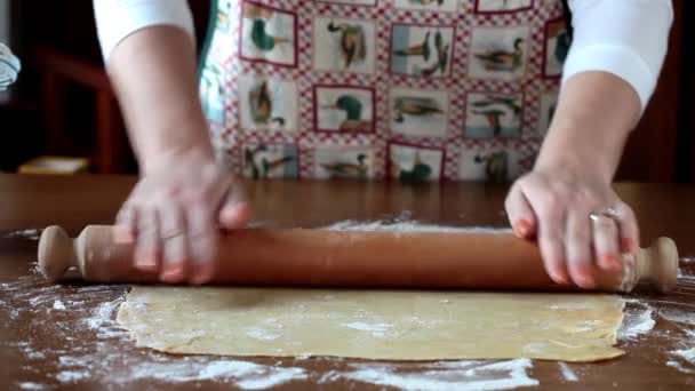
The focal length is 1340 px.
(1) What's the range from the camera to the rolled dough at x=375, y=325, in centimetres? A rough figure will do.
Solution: Around 106 centimetres.
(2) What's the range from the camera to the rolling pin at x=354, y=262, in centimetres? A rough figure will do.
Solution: Around 115 centimetres.
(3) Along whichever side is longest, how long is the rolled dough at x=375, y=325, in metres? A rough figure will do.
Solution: around 0.40 metres
